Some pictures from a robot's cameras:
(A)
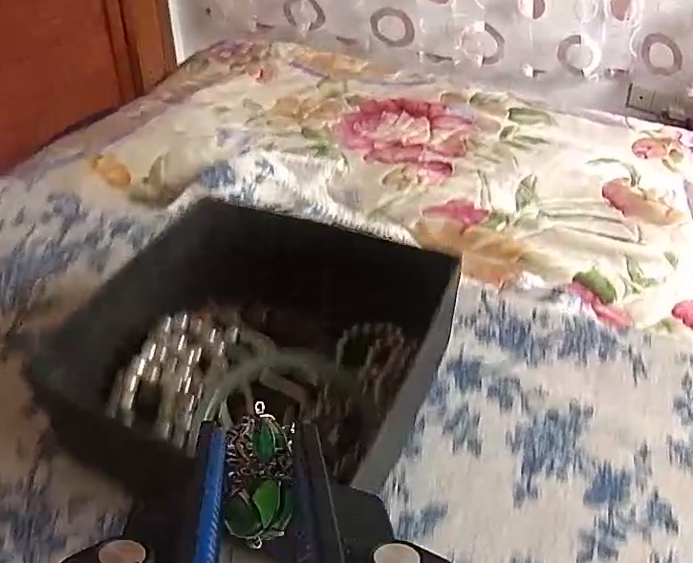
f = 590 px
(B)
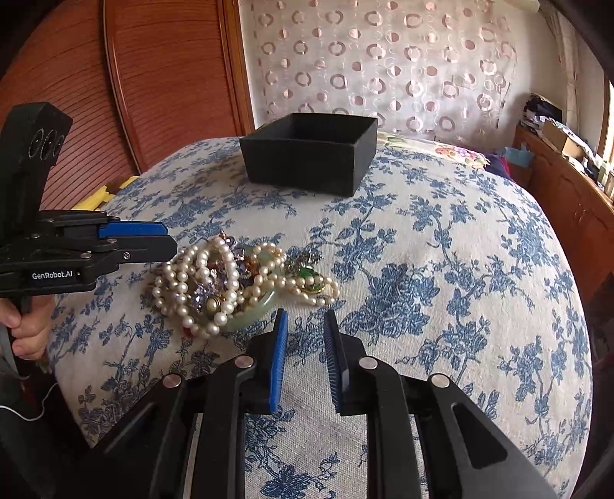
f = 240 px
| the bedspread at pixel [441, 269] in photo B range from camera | 16 cm |
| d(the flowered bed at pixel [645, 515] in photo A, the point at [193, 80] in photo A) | 125 cm |
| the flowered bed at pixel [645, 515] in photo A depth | 21 cm |
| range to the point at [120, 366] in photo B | 12 cm |
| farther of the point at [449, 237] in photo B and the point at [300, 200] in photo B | The point at [300, 200] in photo B |
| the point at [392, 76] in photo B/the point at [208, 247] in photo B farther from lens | The point at [392, 76] in photo B |
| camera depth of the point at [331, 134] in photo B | 30 cm |
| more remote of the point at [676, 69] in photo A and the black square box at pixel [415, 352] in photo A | The point at [676, 69] in photo A |
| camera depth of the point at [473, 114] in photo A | 117 cm |
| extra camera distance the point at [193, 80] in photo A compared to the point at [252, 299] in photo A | 95 cm |
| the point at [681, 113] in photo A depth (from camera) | 171 cm |
